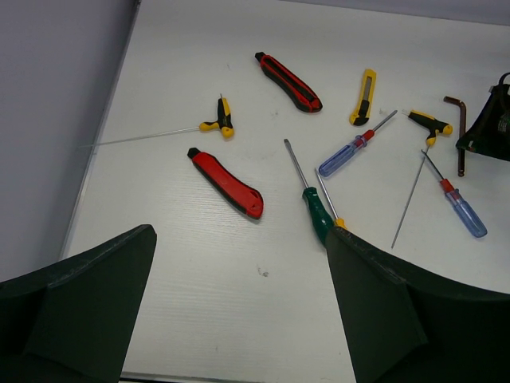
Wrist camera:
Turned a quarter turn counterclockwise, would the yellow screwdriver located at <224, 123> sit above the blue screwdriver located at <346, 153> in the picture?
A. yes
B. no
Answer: B. no
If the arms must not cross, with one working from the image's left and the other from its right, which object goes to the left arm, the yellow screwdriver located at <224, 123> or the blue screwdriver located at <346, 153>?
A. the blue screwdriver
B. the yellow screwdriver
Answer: B. the yellow screwdriver
